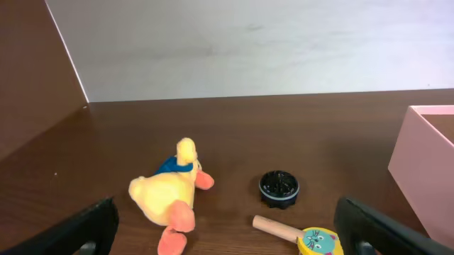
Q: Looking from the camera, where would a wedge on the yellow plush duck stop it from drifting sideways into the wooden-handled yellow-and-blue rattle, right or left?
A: Right
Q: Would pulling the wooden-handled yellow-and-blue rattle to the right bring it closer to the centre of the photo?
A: No
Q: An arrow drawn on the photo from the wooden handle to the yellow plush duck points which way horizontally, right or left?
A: Left
